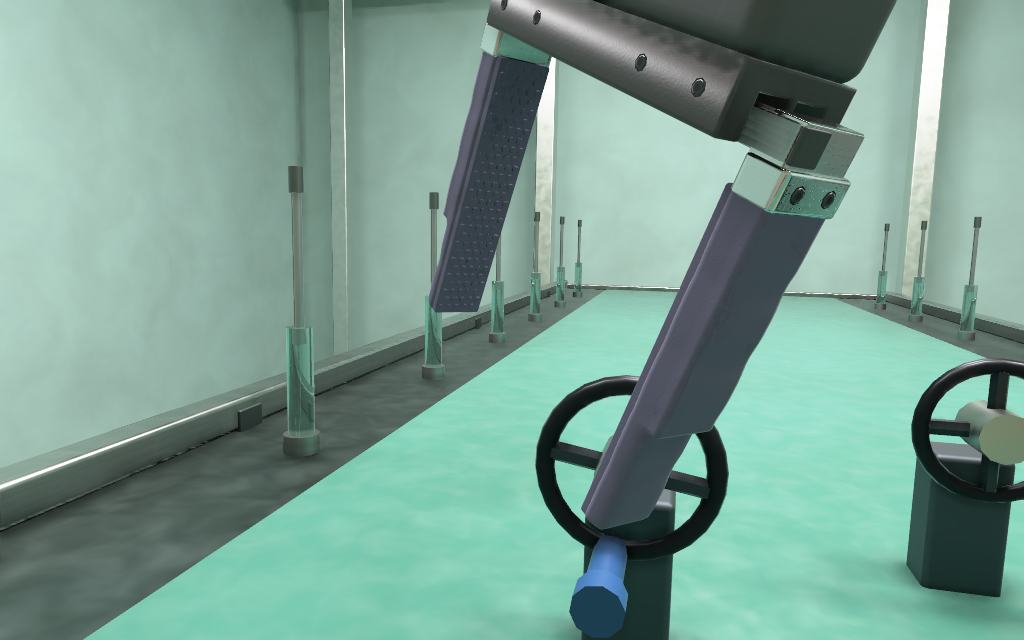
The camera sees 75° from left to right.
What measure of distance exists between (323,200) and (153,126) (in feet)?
4.122

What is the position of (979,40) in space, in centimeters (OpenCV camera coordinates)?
(227.2, -135.8, 326.5)

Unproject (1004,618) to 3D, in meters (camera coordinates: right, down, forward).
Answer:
(0.360, 0.218, 0.492)

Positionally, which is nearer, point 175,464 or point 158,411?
point 175,464

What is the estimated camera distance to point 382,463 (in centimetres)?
79.8

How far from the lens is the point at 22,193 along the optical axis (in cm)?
245.5

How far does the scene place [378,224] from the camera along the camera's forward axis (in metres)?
4.140

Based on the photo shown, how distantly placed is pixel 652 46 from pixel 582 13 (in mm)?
36

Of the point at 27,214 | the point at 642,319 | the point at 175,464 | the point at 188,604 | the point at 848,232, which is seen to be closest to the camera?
the point at 188,604

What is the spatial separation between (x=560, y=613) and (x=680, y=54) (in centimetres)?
42.1

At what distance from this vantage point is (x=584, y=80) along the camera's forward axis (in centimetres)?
374.0

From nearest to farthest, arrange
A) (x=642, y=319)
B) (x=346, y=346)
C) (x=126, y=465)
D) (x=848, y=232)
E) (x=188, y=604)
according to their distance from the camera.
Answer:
(x=188, y=604) → (x=126, y=465) → (x=642, y=319) → (x=848, y=232) → (x=346, y=346)

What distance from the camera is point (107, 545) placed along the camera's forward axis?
586mm

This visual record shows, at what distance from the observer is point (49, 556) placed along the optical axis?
564mm

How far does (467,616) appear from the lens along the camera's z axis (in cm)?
48.2

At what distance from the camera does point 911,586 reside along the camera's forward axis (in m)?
0.535

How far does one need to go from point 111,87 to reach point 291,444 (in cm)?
269.3

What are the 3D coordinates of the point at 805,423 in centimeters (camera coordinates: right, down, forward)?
(44.0, 15.5, 100.8)

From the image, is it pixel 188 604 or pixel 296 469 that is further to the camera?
pixel 296 469

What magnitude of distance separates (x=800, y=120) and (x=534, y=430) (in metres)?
0.814

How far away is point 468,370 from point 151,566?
851mm

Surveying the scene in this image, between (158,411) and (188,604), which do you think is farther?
(158,411)

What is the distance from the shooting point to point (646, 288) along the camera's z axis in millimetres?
3483
